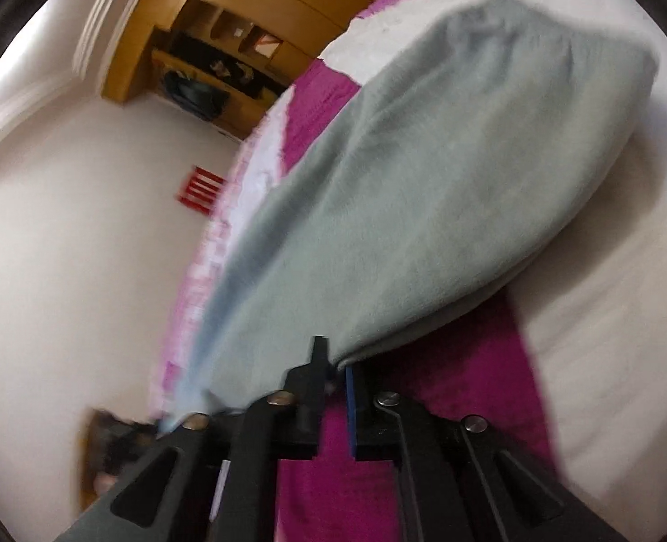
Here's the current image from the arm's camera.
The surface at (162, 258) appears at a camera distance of 72.3 in.
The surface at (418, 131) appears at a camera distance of 5.8 in.
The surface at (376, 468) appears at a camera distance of 4.1 in.
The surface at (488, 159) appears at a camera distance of 3.9 in.
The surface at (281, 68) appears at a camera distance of 88.5 in.
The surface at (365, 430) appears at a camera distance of 2.9 in.
